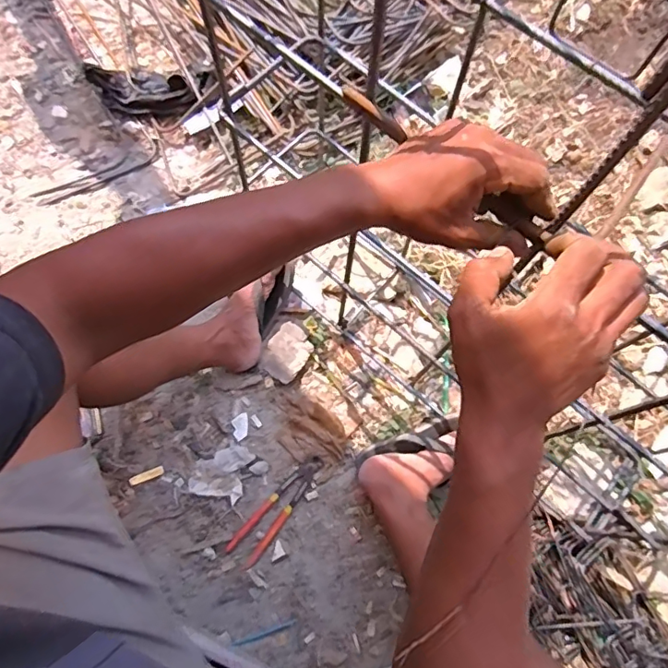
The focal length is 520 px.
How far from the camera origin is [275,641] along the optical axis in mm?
847

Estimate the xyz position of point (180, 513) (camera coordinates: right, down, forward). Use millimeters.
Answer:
(-263, 307, 890)

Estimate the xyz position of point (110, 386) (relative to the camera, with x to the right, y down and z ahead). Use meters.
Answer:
(-0.306, 0.071, 0.711)

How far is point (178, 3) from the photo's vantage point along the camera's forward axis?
112.4cm

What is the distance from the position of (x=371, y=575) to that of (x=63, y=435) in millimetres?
562

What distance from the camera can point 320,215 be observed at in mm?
370

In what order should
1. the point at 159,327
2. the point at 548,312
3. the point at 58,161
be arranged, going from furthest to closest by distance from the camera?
the point at 58,161 → the point at 159,327 → the point at 548,312

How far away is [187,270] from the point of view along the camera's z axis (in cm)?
35.2

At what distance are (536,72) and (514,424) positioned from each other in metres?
1.057

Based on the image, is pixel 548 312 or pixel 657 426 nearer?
pixel 548 312

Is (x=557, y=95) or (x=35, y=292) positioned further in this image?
(x=557, y=95)

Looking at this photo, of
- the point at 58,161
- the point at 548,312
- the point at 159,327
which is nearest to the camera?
the point at 548,312

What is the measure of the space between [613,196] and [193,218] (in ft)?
3.202

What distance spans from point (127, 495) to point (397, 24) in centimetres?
104.8

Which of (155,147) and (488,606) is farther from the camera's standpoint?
(155,147)

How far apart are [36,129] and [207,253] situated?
3.158 feet

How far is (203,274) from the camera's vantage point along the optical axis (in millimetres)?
357

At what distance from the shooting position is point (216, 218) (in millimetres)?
357

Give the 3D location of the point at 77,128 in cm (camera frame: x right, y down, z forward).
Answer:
(-53.2, -42.5, 107.6)

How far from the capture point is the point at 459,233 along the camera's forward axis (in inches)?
15.11

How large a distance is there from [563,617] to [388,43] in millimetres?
1130

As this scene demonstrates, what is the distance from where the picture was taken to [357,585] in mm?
887

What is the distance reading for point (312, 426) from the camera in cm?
94.4
